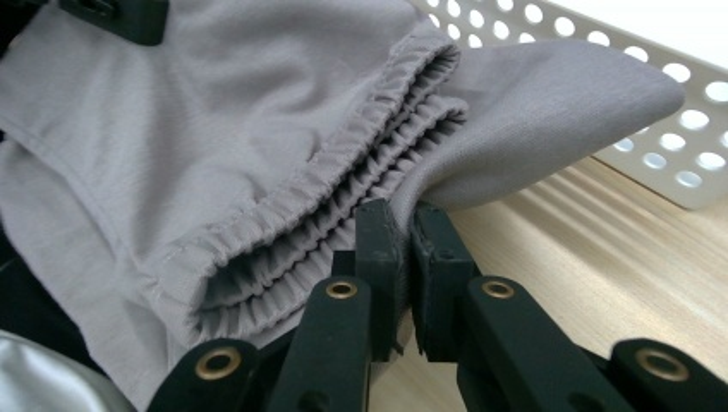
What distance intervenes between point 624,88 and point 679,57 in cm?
6.3

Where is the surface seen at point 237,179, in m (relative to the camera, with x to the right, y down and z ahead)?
(-0.050, -0.010, 0.147)

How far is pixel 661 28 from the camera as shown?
23.1cm

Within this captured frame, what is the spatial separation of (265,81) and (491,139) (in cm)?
10.9

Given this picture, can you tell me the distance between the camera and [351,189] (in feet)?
0.37

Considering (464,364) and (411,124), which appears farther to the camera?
(411,124)

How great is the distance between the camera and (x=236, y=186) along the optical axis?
0.14m

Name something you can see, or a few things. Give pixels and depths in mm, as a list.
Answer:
- cloth (550, 103): 94 mm
- gathered waistband (344, 206): 112 mm

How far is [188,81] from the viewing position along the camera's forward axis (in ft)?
0.56

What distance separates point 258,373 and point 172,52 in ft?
0.54

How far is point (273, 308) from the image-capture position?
0.371 ft

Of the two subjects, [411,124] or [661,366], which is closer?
[661,366]

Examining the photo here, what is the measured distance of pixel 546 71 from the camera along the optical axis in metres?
0.10

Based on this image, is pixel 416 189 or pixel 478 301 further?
pixel 416 189

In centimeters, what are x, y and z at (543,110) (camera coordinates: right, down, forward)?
(4.5, -2.4, 9.3)

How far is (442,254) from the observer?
7.6 centimetres

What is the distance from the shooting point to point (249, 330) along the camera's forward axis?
0.11 m

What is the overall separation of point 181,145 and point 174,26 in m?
0.06
